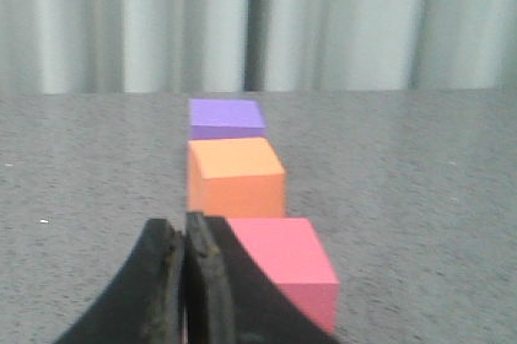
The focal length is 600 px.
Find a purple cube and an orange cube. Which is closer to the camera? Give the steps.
Purple cube: at (215, 117), depth ≈ 51.0 cm
Orange cube: at (235, 175), depth ≈ 41.3 cm
Comparison: 41.3 < 51.0
Answer: orange cube
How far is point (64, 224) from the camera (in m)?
0.46
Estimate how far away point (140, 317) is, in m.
0.08
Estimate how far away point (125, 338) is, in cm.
7.5
